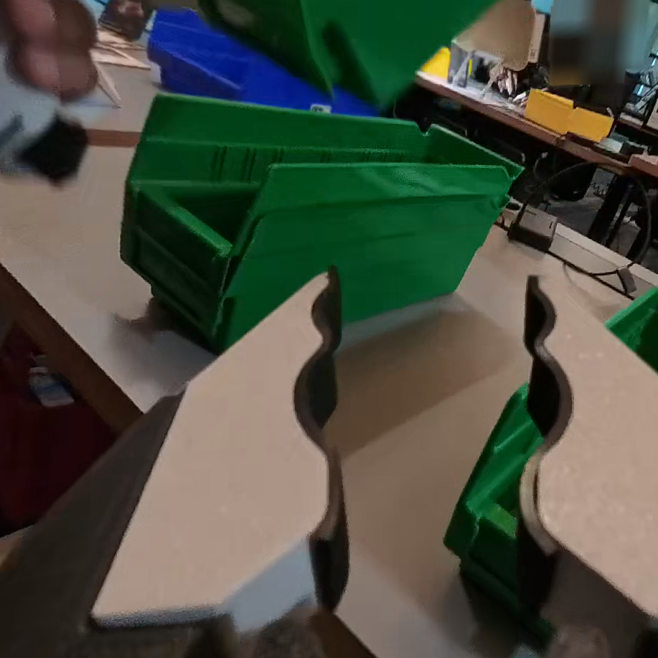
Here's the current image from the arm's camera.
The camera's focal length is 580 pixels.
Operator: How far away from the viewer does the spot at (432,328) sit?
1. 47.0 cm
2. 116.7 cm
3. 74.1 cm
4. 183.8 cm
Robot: 1
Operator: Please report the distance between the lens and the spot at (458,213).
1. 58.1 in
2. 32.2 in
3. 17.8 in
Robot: 3
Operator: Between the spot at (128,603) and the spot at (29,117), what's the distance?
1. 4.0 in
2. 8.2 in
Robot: 2
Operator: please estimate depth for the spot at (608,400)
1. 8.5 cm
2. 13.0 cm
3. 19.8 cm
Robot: 1
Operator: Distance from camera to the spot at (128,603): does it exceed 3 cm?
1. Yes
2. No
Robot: 1
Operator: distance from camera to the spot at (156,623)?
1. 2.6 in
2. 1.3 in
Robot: 1
